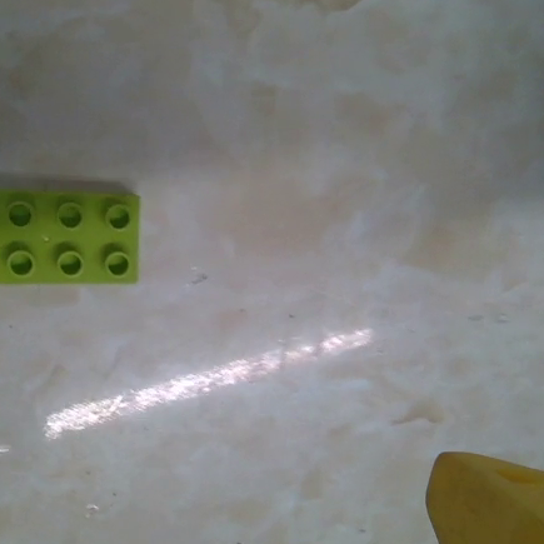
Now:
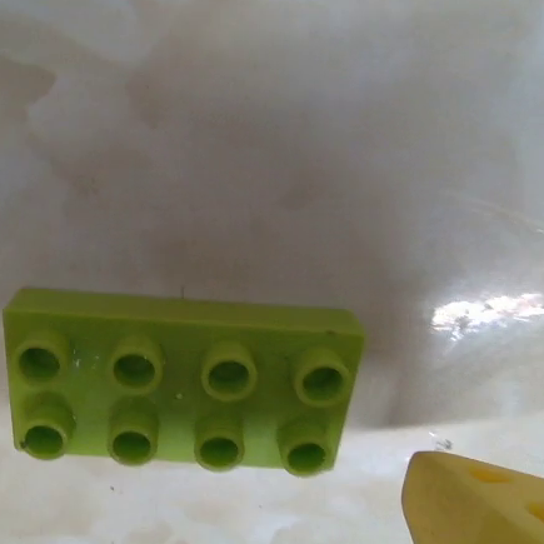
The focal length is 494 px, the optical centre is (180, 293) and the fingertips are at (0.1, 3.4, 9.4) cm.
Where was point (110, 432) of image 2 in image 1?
[8, 255]
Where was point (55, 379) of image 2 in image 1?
out of view
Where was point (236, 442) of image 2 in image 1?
[79, 257]
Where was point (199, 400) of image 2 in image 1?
[56, 232]
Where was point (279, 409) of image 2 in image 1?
[100, 238]
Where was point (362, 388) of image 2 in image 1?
[145, 234]
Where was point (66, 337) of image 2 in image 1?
out of view
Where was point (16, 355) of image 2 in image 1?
out of view
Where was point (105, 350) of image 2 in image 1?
[4, 205]
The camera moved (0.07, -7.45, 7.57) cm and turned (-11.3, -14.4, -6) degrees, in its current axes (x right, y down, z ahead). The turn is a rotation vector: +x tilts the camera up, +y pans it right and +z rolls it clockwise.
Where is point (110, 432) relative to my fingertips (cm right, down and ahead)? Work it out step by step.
In image 1: (8, 255)
Lens distortion: small
With the camera's turn undone = (8, 255) rotated by (11.3, 14.4, 6) degrees = (145, 147)
Disparity in y = 147 - 432 = -285 px
Pixels from centre = 147 - 293 = -146 px
Depth = (focal length · move down - pixels from centre · move ahead) / disparity = (494 · (-7.45) - (-146) · 7.57) / (-285) = (-3680.3 - (-1105.22)) / (-285) = -2575.08 / (-285) = 9.0 cm
Right of the camera = (x - centre x) · depth / focal length = (110 - 180) · 9.0 / 494 = -1.3 cm
Down from the camera = (y - centre y) · depth / focal length = (432 - 293) · 9.0 / 494 = 2.5 cm
From the fingertips = (right, down, depth) - fingertips = (-1.3, 2.5, 9.0) - (0.1, 3.4, 9.4) = (-1.4, -0.9, -0.4) cm
Is that point where the fingertips would close? yes
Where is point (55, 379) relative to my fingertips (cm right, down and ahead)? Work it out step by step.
In image 1: out of view, so can't triangulate
Depth ≈ 8.7 cm
Right of the camera = (x - centre x) · depth / focal length = (55 - 180) · 8.7 / 494 = -2.2 cm
Down from the camera = (y - centre y) · depth / focal length = (379 - 293) · 8.7 / 494 = 1.5 cm
From the fingertips = (right, down, depth) - fingertips = (-2.2, 1.5, 8.7) - (0.1, 3.4, 9.4) = (-2.3, -1.9, -0.7) cm
Is that point where the fingertips would close? no
